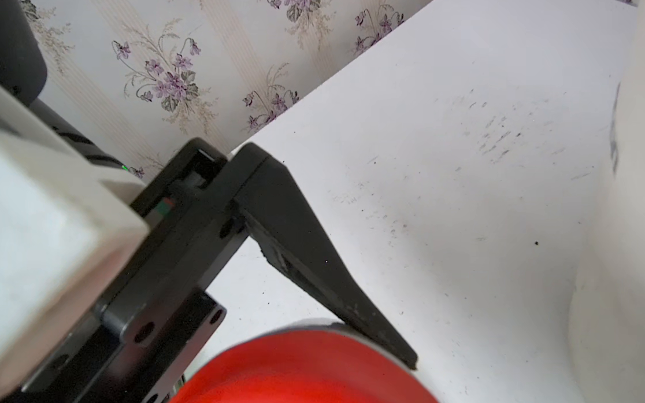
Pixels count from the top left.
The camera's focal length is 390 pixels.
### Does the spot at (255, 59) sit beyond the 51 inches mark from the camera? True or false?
False

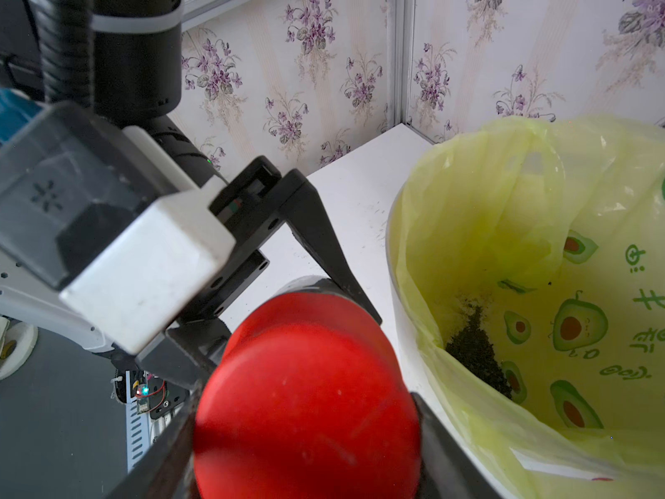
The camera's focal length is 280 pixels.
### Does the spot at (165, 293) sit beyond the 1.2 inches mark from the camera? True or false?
True

